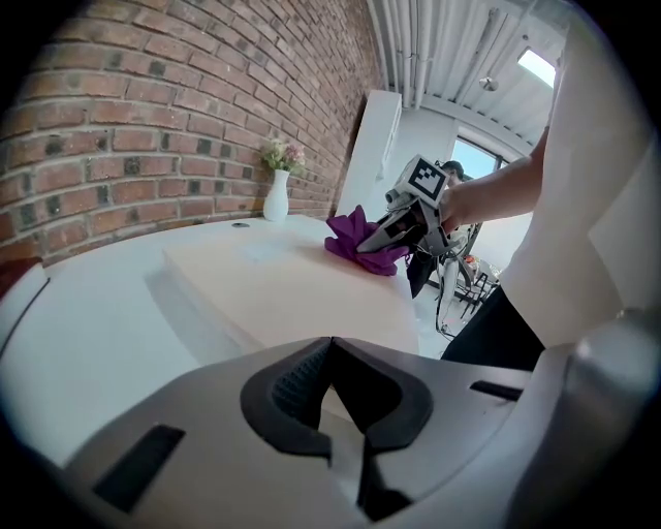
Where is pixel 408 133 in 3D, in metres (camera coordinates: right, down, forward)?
(1.182, -1.992, 1.861)

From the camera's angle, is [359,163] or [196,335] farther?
[359,163]

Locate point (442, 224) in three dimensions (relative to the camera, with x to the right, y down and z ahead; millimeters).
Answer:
(196, -67, 239)

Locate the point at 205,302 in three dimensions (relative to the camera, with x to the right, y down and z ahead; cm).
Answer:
(-17.6, 5.5, 17.8)

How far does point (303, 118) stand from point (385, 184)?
1.97 m

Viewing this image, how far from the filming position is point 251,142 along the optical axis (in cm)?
45.1

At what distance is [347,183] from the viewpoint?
1314 millimetres

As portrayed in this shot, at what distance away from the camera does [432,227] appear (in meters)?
0.22

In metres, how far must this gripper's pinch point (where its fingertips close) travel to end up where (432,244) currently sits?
0.23

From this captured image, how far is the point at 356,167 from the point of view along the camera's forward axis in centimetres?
123.8

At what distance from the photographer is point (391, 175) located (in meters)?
2.16

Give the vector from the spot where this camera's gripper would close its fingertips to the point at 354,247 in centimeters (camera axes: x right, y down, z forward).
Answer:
(3.1, -7.9, 15.4)

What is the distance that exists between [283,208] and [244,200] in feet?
0.53

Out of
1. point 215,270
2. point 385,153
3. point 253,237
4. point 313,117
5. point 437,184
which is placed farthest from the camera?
point 385,153

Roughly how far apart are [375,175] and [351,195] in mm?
275

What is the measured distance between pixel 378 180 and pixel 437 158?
1132 millimetres

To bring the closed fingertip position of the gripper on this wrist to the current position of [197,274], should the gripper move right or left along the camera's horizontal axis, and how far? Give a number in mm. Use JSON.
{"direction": "left", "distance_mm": 238}

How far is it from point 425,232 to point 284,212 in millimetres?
564

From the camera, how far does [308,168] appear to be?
0.86 metres

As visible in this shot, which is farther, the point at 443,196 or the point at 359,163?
the point at 359,163

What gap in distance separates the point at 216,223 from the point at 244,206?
6.13 inches

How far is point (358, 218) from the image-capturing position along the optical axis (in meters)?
0.24

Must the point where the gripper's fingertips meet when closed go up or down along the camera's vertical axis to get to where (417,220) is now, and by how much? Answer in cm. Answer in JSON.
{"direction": "up", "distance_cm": 12.2}

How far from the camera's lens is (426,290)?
252.5 centimetres

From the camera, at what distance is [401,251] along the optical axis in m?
0.26

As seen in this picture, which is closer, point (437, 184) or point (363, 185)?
point (437, 184)

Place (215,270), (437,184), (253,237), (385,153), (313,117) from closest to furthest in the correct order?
1. (437,184)
2. (215,270)
3. (253,237)
4. (313,117)
5. (385,153)
